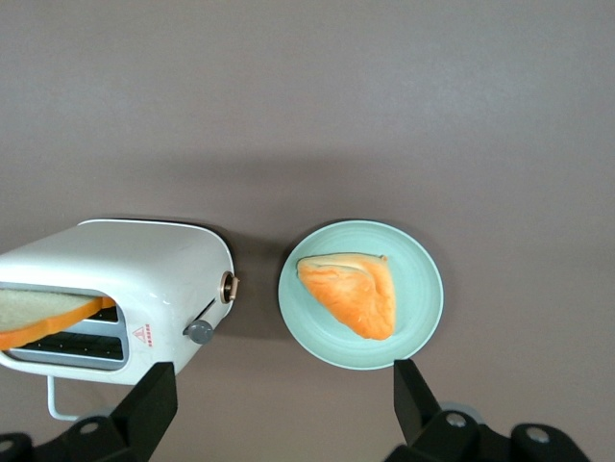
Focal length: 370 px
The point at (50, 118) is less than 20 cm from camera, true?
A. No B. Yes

A. No

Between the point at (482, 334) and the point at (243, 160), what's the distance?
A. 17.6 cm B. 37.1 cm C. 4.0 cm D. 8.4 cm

B. 37.1 cm

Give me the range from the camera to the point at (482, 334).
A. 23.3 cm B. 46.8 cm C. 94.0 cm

B. 46.8 cm

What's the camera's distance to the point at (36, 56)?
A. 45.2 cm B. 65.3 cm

A. 45.2 cm

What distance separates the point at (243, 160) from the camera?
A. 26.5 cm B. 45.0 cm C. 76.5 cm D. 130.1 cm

B. 45.0 cm

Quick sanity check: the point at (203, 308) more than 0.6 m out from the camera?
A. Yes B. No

B. No

